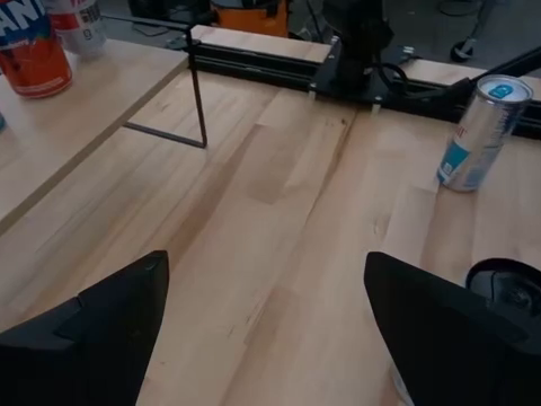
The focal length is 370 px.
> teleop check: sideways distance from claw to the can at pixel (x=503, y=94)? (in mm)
right: 268 millimetres
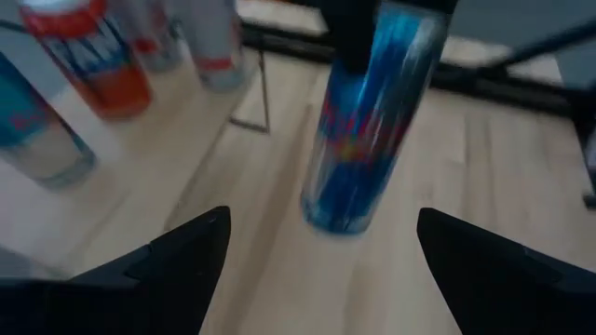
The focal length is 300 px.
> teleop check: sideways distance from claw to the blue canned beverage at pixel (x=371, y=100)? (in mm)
right: 25 millimetres
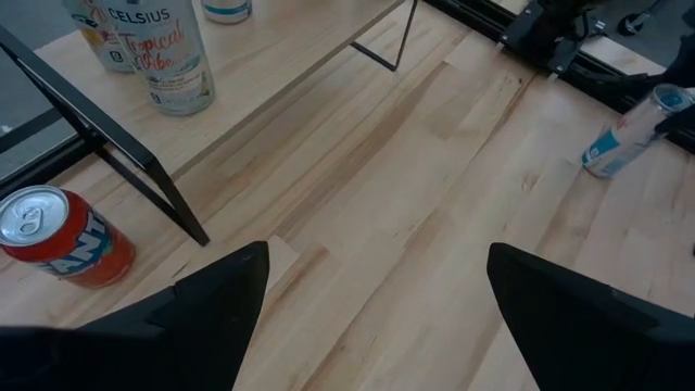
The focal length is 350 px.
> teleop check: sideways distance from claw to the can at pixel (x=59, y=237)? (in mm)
left: 243 millimetres
